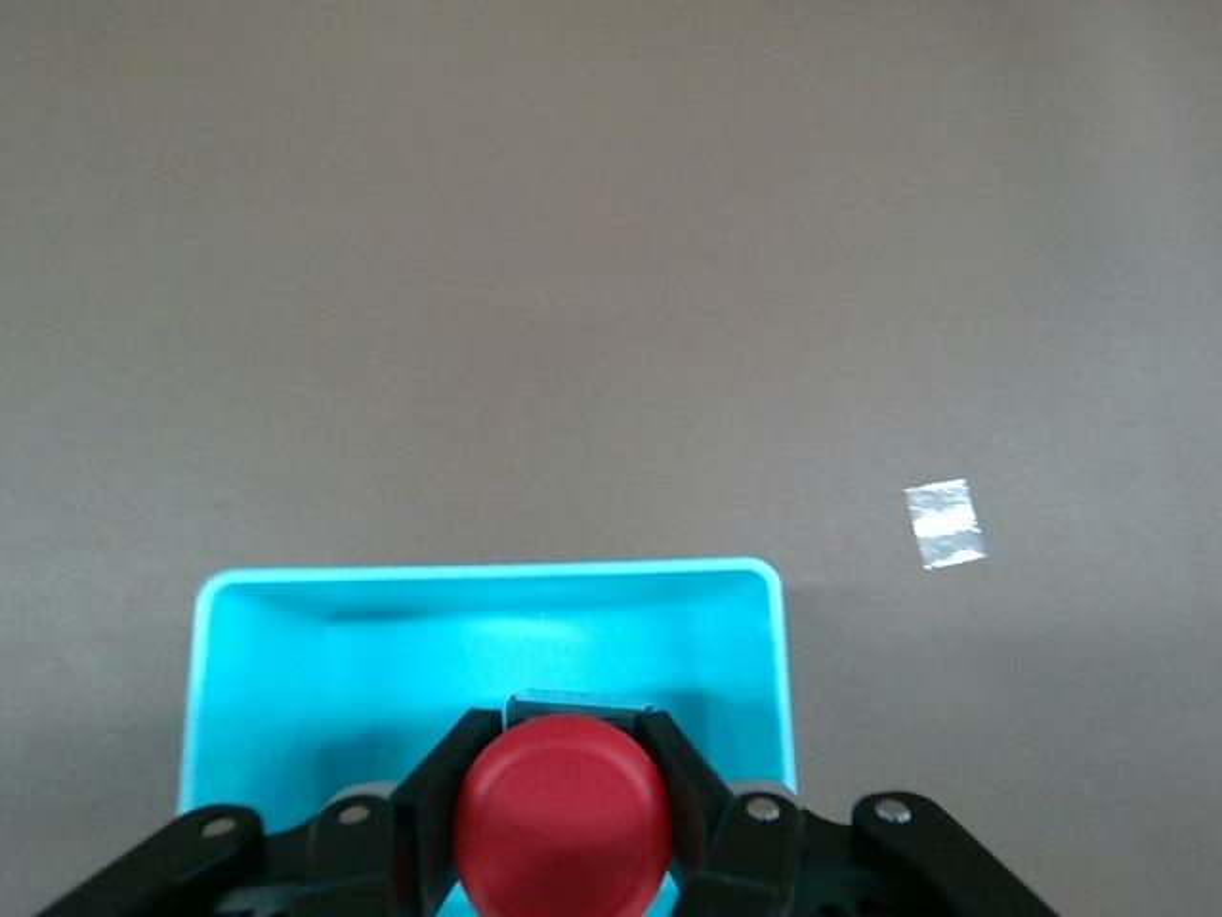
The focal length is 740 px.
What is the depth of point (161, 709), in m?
0.232
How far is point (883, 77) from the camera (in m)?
0.301
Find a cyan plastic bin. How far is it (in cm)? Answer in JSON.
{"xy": [333, 673], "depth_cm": 24.0}
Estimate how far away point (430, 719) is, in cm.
24.0
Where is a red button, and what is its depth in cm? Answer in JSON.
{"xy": [562, 820], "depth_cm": 12.5}
